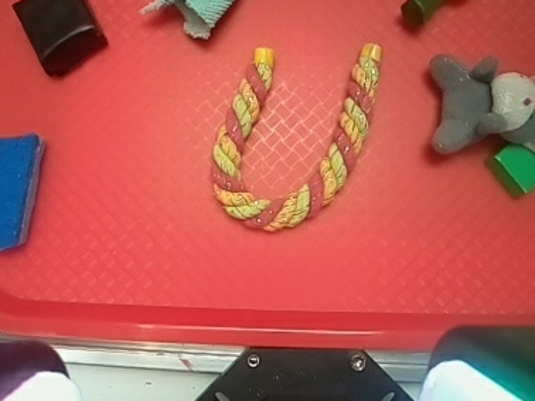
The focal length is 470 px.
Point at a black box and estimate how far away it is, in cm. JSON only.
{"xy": [61, 23], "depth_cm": 27.1}
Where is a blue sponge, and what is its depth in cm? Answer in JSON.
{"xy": [9, 189], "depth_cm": 27.1}
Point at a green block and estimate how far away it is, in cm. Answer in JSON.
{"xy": [531, 159], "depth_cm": 26.7}
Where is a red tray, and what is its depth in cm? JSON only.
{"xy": [272, 279], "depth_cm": 27.4}
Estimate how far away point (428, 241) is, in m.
0.273
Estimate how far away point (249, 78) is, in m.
0.273
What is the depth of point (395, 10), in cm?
28.6
